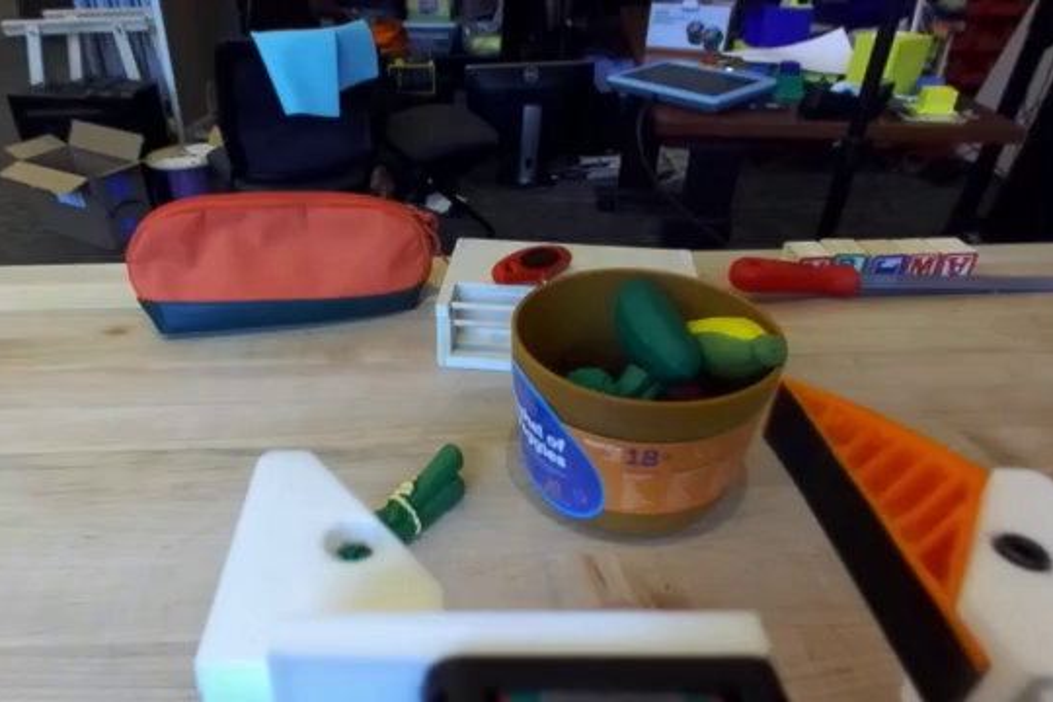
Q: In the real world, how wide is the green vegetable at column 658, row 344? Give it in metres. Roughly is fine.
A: My estimate is 0.03 metres.
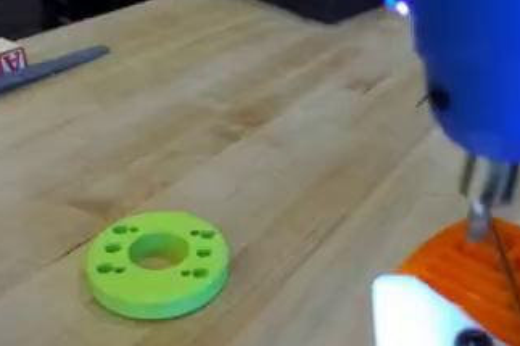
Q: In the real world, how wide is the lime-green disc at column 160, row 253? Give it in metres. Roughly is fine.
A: My estimate is 0.09 metres.
